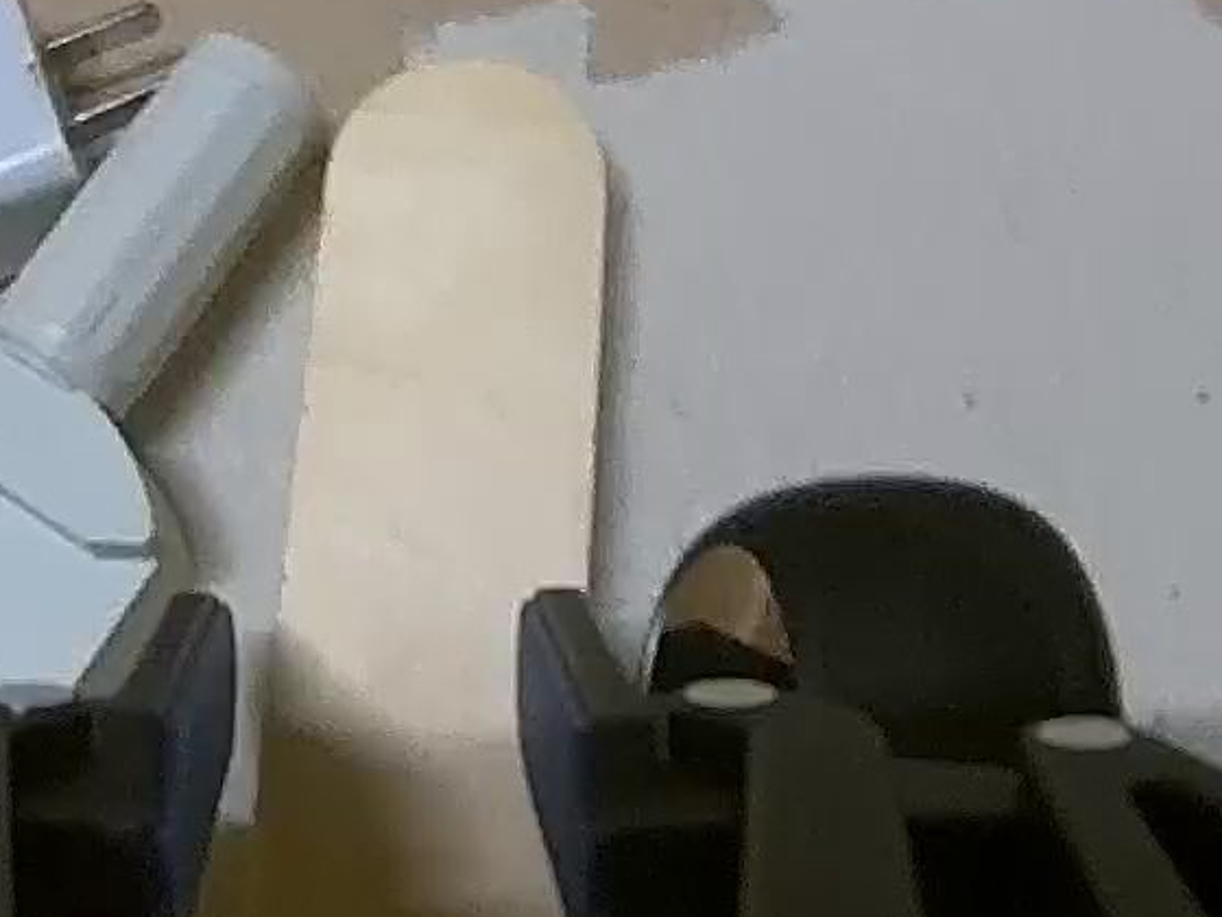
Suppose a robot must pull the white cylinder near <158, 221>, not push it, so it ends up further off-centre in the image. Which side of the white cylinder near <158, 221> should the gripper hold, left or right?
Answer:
Left.
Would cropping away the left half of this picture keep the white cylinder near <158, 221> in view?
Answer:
No.
